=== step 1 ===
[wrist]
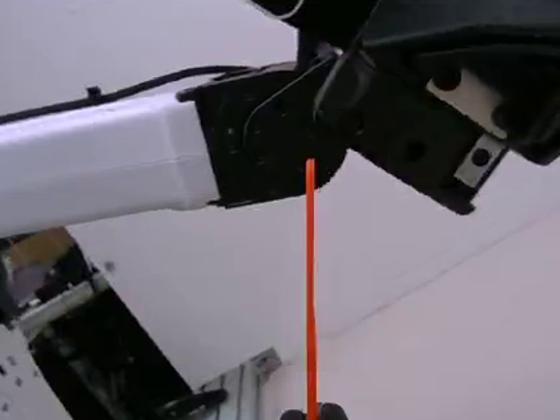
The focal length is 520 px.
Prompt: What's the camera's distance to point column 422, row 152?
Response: Roughly 16.6 cm.

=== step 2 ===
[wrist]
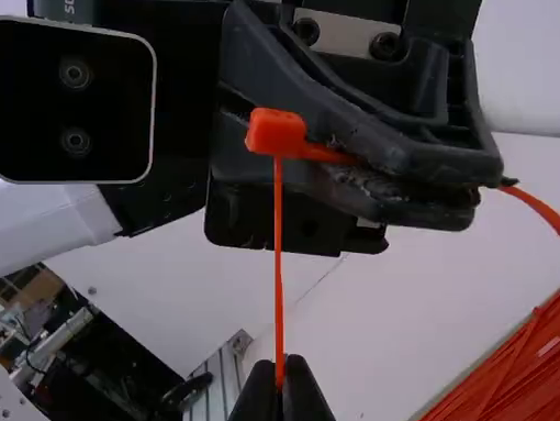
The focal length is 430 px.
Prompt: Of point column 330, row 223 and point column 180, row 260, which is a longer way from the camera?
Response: Probably point column 180, row 260.

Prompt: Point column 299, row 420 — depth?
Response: Estimated at 6.5 cm.

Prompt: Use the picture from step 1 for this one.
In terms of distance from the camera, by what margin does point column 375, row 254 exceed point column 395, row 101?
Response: My estimate is 67.9 cm.

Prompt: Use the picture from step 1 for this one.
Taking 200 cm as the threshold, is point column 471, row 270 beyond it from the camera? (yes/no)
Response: no

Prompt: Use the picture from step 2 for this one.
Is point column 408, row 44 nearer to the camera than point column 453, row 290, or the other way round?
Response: Point column 408, row 44, by the look of it.

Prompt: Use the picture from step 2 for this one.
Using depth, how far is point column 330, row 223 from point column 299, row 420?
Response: roughly 9.0 cm

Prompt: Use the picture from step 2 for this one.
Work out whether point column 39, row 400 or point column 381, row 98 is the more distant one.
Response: It's point column 39, row 400.

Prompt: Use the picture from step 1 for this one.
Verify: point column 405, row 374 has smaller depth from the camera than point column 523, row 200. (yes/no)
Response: yes

